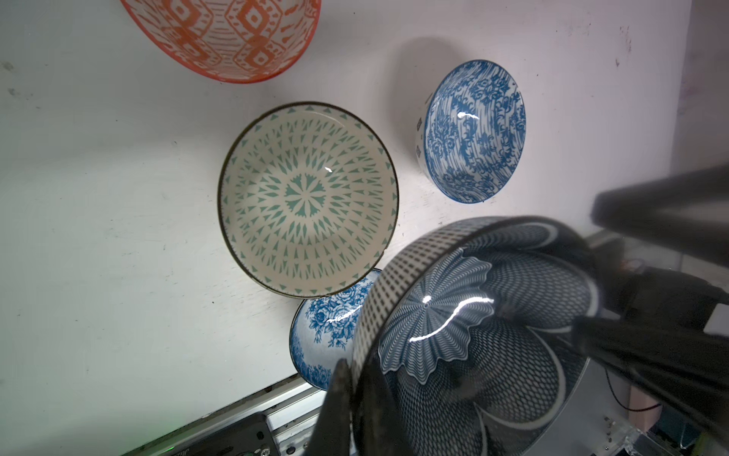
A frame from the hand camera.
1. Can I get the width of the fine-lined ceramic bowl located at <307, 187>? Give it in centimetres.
Around 11.3 cm, I'd say.
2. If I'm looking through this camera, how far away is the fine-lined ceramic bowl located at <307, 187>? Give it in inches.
I'd say 8.2 in.
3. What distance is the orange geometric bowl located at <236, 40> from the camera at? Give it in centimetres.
I'd estimate 19.7 cm.
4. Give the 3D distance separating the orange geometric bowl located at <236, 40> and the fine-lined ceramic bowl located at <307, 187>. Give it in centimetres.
I'd say 11.8 cm.
